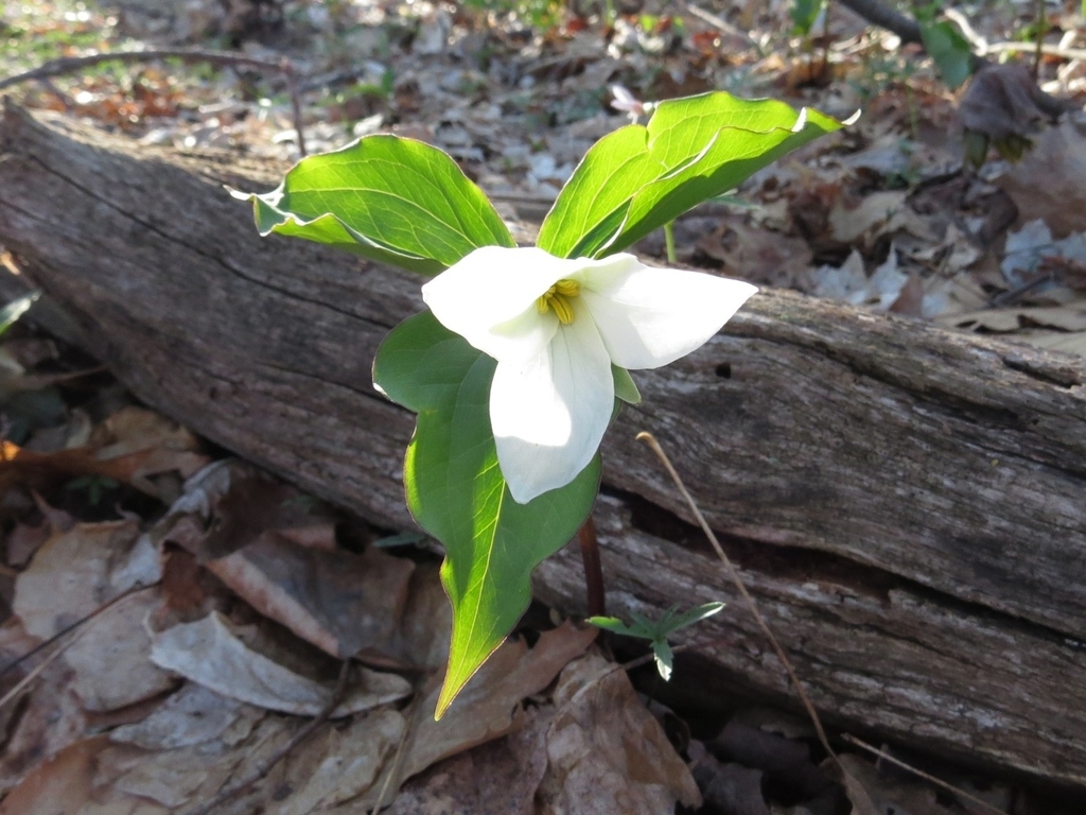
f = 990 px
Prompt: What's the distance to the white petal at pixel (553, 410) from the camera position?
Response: 9.5 inches.

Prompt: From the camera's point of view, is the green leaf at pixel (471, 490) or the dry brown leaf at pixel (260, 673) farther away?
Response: The dry brown leaf.

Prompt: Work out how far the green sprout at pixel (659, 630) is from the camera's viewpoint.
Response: 12.3 inches.

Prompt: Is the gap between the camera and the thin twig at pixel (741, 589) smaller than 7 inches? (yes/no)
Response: No.

